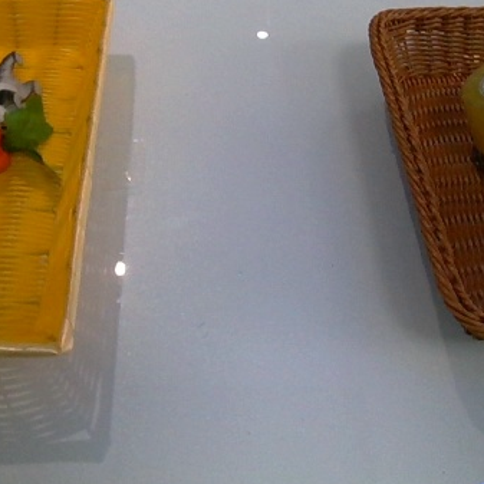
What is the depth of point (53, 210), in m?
0.473
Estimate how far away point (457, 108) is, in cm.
54.1
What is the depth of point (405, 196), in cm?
42.7
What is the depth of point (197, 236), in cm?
48.5
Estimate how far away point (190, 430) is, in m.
0.381
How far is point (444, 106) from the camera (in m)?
0.547
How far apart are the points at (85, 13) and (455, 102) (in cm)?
39.6
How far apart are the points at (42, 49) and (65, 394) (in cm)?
37.5
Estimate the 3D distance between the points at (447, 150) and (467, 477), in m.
0.271
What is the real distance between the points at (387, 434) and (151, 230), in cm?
24.3
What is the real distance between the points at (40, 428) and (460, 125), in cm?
43.7
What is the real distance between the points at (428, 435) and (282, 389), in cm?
10.4
